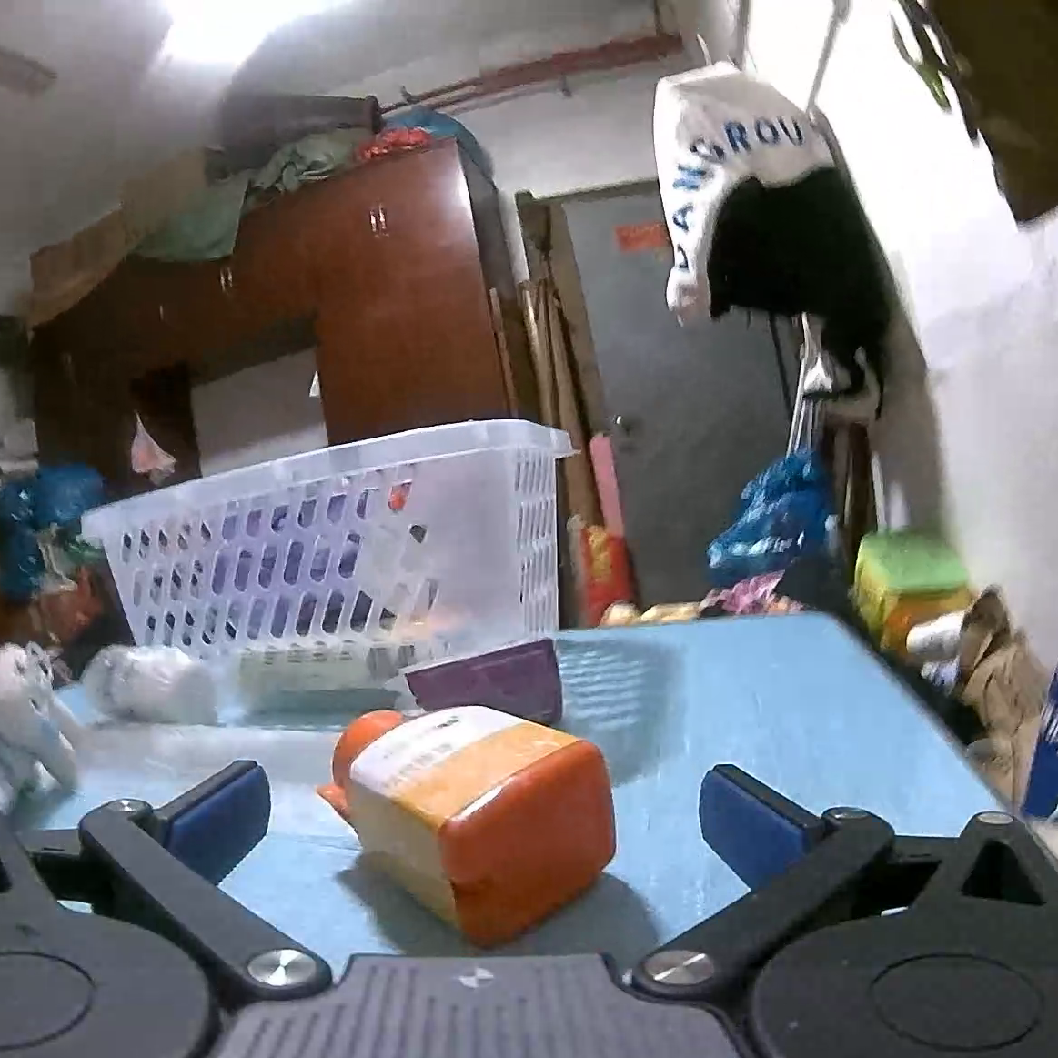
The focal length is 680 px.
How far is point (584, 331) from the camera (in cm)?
263.5
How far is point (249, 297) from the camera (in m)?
2.634
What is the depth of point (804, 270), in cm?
110.6
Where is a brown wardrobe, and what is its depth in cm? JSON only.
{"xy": [380, 265], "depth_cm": 245.4}
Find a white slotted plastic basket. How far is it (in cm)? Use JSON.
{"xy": [415, 539], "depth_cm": 31.0}
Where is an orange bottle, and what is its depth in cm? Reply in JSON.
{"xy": [486, 811], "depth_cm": 13.1}
